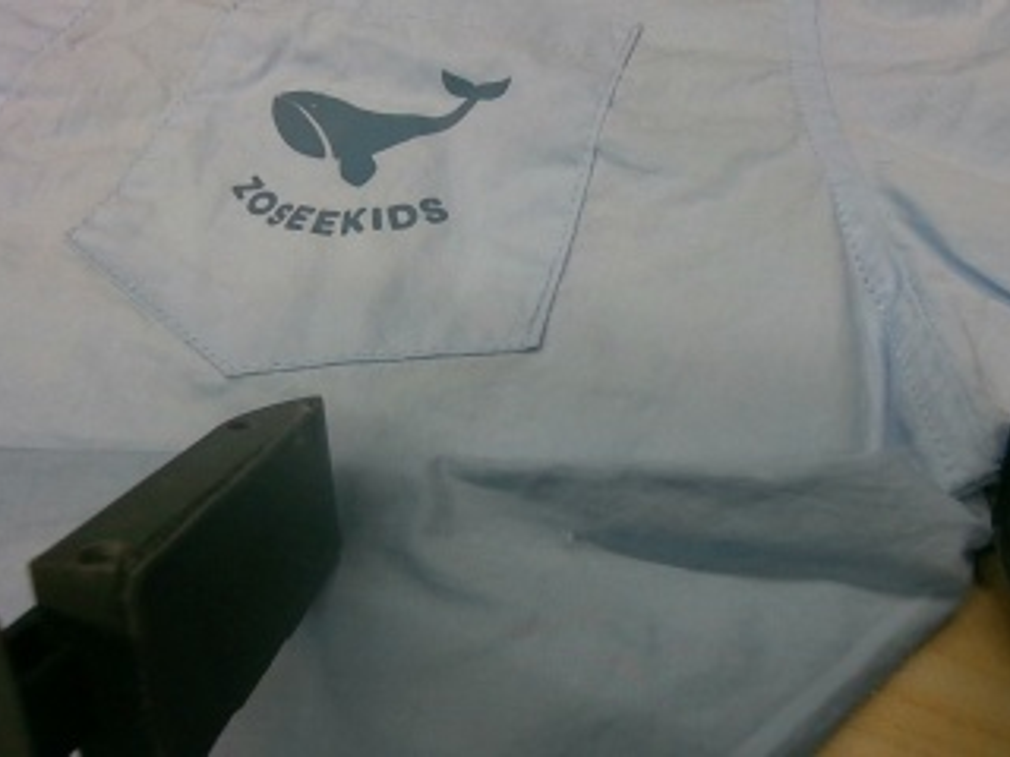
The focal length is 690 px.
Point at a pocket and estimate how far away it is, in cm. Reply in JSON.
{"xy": [358, 190], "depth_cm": 16.5}
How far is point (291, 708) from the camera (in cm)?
9.0
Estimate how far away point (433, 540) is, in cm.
9.9
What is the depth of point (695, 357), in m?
0.125
